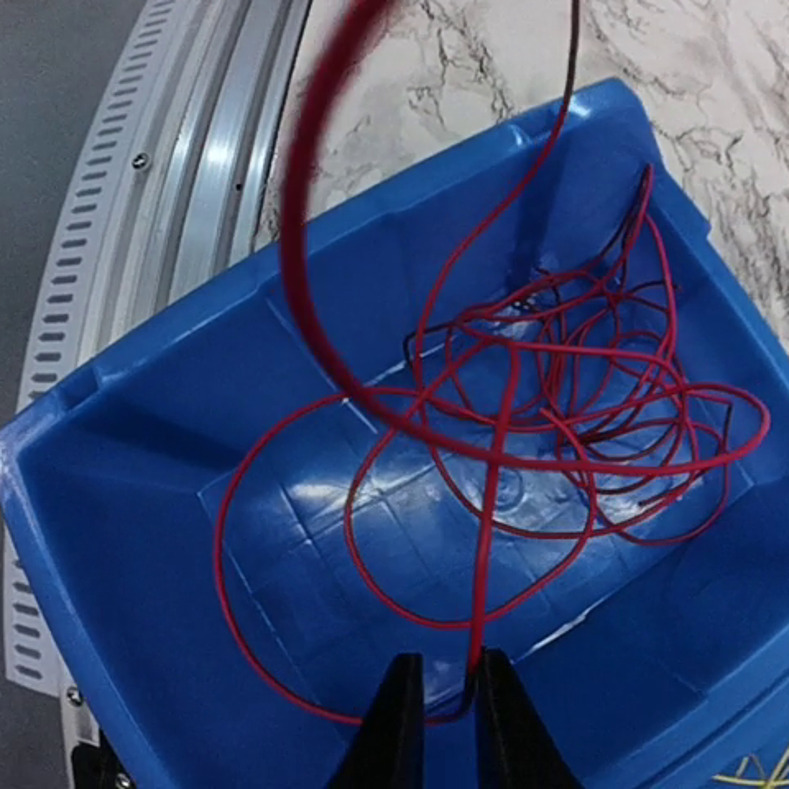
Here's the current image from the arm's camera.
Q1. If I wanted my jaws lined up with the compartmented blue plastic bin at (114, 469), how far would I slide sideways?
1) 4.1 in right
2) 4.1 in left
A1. 2

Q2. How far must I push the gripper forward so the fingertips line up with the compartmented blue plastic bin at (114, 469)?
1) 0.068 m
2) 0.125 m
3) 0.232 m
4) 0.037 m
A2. 1

